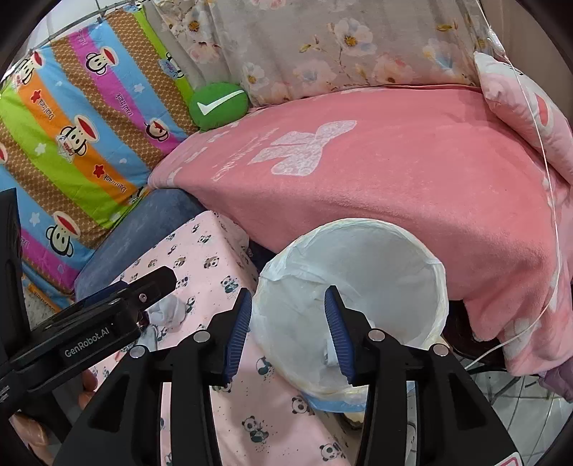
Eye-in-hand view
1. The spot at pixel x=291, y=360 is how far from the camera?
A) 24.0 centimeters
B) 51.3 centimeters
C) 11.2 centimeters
A) 24.0 centimeters
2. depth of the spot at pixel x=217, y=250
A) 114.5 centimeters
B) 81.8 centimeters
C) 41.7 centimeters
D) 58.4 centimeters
C) 41.7 centimeters
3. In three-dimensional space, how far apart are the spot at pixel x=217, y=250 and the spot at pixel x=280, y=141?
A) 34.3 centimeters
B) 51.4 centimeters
A) 34.3 centimeters
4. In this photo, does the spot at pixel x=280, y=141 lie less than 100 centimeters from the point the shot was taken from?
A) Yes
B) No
A) Yes
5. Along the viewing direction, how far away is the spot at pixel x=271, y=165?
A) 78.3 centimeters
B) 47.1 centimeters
B) 47.1 centimeters
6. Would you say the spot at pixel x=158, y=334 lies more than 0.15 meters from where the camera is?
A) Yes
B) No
A) Yes
